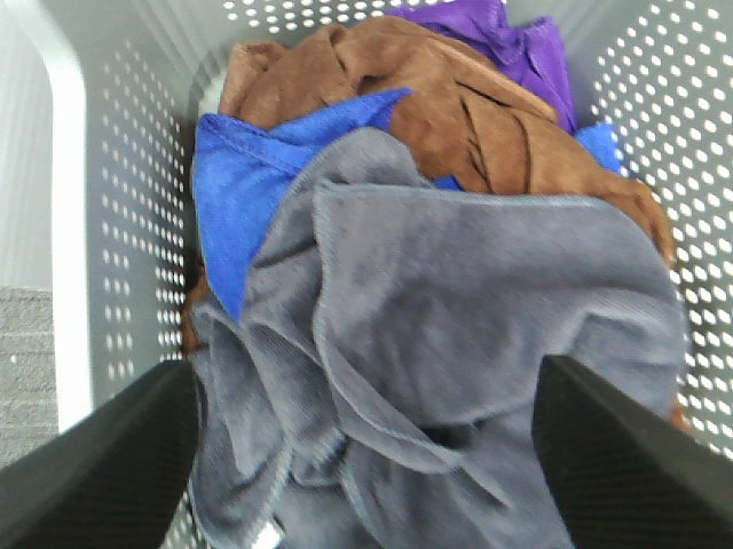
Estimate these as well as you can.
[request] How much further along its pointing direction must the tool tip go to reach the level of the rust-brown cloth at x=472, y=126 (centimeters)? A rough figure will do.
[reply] ~20 centimeters.
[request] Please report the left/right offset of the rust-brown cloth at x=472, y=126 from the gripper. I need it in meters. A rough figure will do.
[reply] Right by 0.06 meters.
